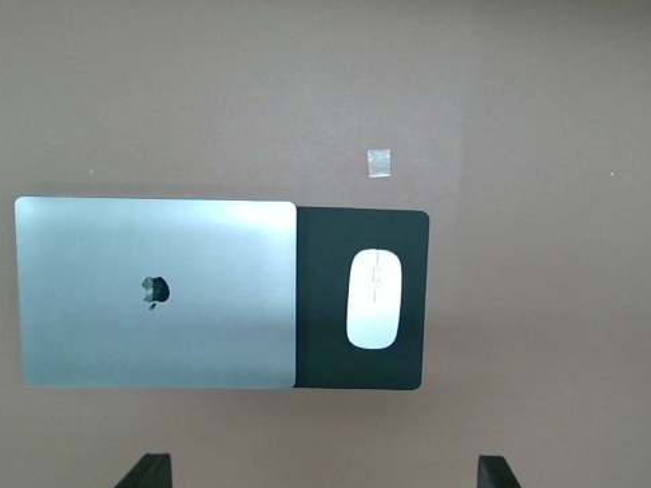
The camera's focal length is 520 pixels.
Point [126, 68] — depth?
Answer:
Approx. 58.0 centimetres.
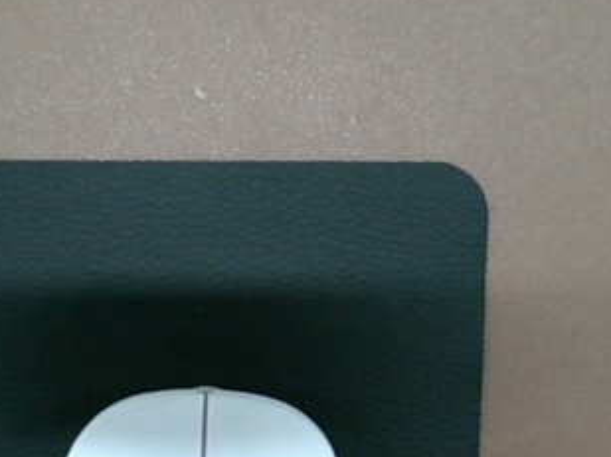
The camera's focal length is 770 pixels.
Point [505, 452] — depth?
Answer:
Approx. 16.3 centimetres.
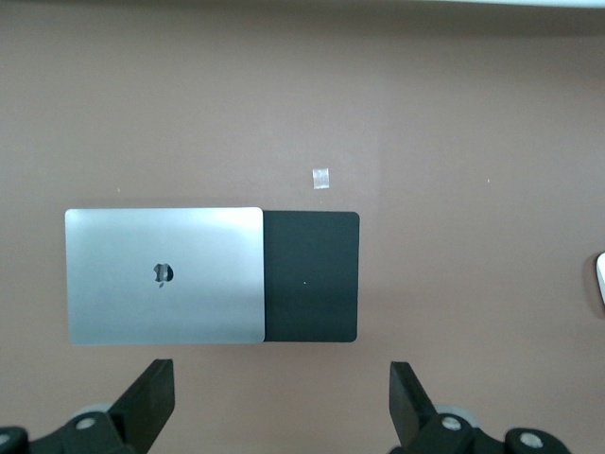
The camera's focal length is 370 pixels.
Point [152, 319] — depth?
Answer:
Approx. 56.5 centimetres.
